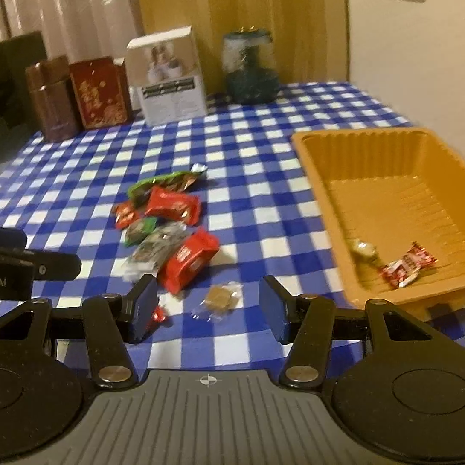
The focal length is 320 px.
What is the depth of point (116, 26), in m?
1.348
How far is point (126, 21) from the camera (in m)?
1.331
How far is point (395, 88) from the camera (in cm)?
54.9
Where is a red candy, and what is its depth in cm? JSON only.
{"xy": [174, 205], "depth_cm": 37.4}
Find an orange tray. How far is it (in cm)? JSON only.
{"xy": [392, 188], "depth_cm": 36.9}
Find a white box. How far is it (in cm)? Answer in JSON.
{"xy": [162, 63], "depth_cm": 58.3}
